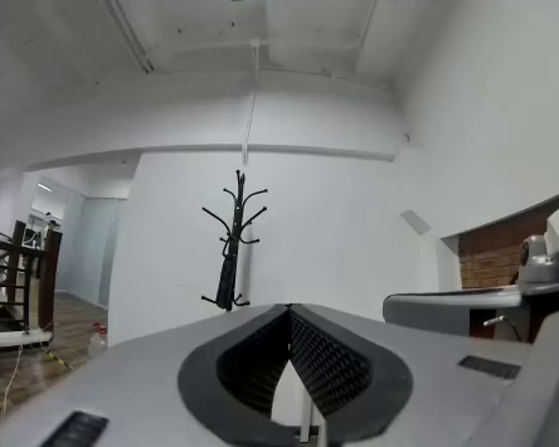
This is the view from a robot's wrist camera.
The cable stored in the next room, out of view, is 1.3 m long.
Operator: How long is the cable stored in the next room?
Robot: The cable stored in the next room is 1.3 m long.
Operator: Looking at this photo, what's the depth of the point at 225,271? Use feet. Roughly is fine.
Robot: 3
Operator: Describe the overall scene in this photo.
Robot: The photo looks up from a low angle in a tall, white-walled room with a high ceiling. A black coat stand with curved hooks stands against the wall, and an opening on the left leads to another area with a wooden floor. Grey surfaces and a dark gripper-like part fill the foreground.
Operator: Give the 3D distance separating the point at 225,271 and the spot at pixel 180,56. Use feet. Roughly is fine.
Robot: 9
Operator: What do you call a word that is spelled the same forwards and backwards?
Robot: A palindrome
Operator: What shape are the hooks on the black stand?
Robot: The hooks are curved arms that branch outward from the central pole.
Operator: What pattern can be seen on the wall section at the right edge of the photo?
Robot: Brickwork
Operator: How do the spot at pixel 139,306 and the spot at pixel 180,56 compare, which is closer to the camera?
Robot: spot at pixel 139,306
